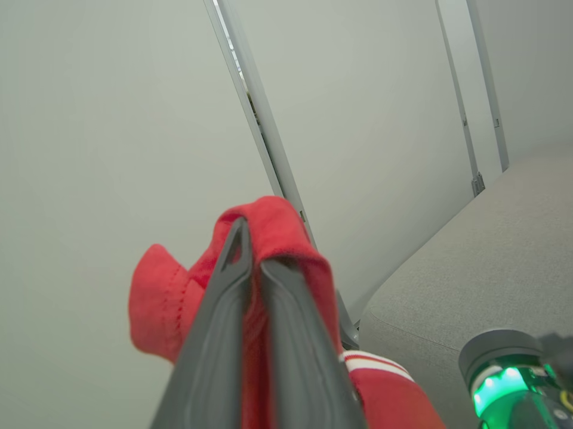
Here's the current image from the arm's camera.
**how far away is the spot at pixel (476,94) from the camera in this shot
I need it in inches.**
48.2 in

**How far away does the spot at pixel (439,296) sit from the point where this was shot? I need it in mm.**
563 mm

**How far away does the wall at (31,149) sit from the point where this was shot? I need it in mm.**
462 mm

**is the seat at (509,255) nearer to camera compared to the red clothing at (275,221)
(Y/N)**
N

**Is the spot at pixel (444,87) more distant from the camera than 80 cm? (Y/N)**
Y

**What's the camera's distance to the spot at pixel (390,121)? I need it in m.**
1.062 m

